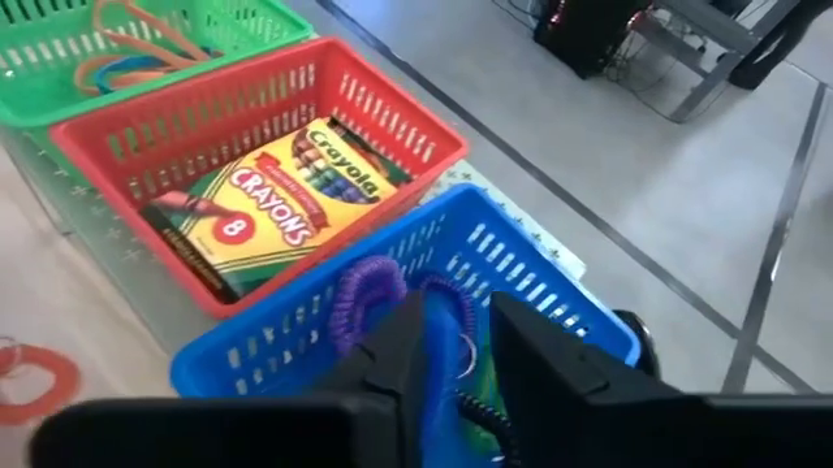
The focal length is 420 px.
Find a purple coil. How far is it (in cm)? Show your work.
Pixel: (371, 284)
Edge pixels: (329, 330), (396, 263)
Size in the image = √((396 - 329)² + (330 - 263)²) = 95 px
Physical size ≈ 3.6 cm
Depth = focal length × physical size / size in the image = 420 × 3.6 / 95 = 15.9 cm
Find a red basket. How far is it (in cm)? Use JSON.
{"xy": [143, 144], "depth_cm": 18.7}
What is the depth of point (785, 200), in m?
1.848
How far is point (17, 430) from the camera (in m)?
0.252
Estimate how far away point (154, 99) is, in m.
0.179
